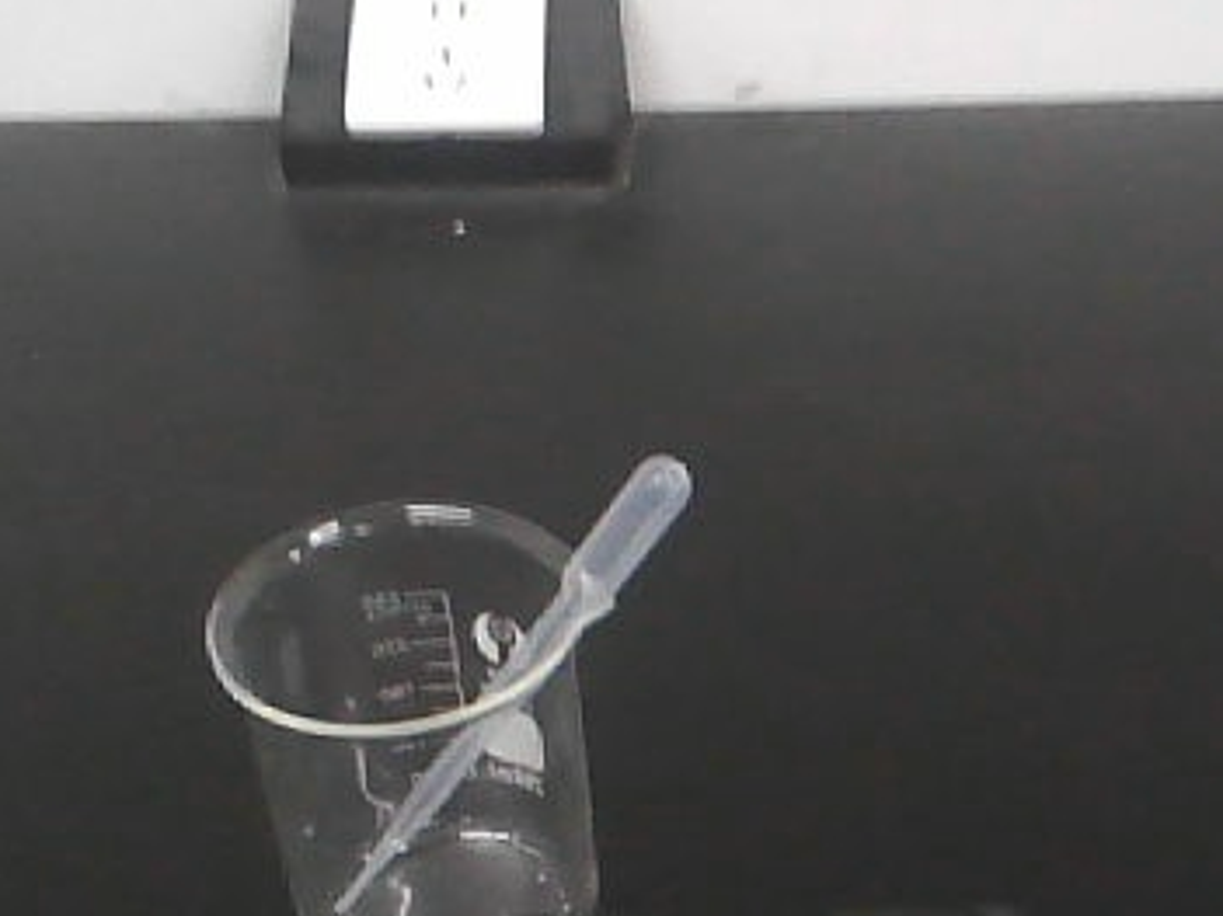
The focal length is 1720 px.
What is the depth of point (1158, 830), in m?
0.42
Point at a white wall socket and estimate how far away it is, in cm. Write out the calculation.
Position in the image: (451, 36)
Endpoints: (350, 48), (545, 48)
Apparent span = 545 - 350 = 195 px
True span ≈ 8.5 cm
Depth = focal length × true span / apparent span = 1720 × 8.5 / 195 = 75.0 cm
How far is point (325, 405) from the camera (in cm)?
60.0
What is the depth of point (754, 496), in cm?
54.8
